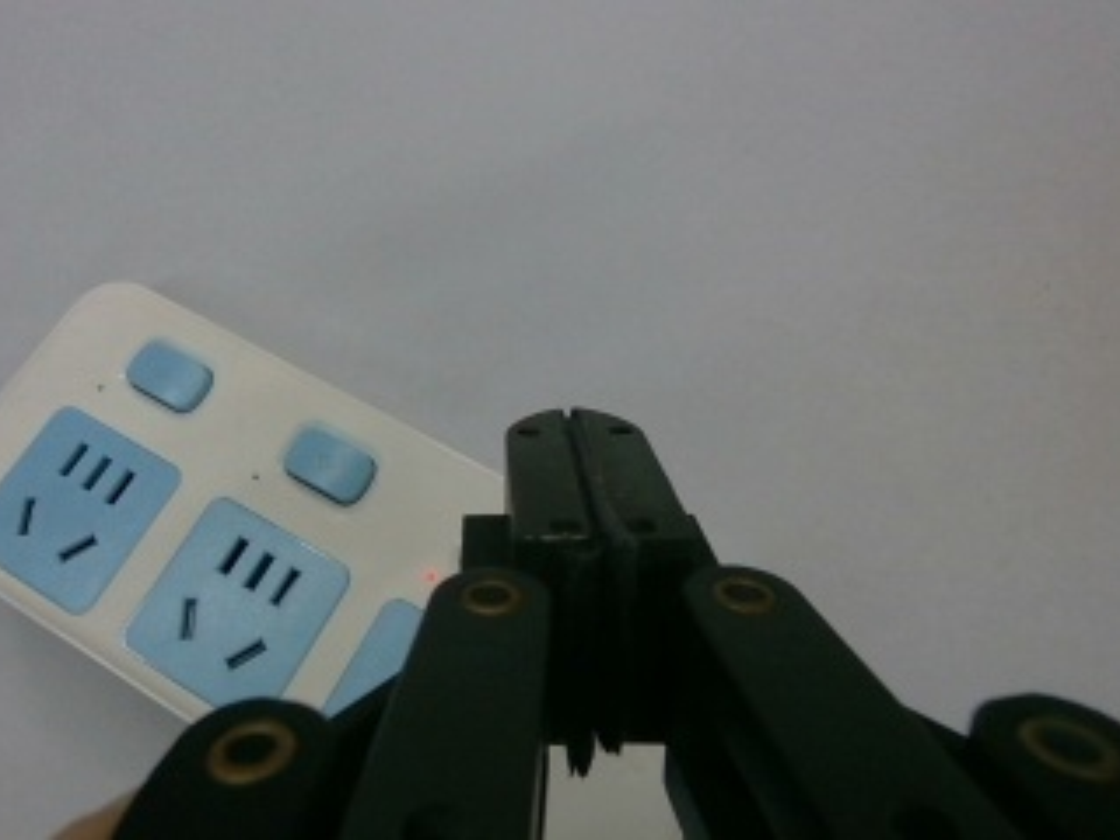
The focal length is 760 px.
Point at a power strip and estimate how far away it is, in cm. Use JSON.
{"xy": [190, 505], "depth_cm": 15.4}
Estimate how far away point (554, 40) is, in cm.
23.4
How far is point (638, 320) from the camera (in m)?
0.200
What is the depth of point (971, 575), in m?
0.176
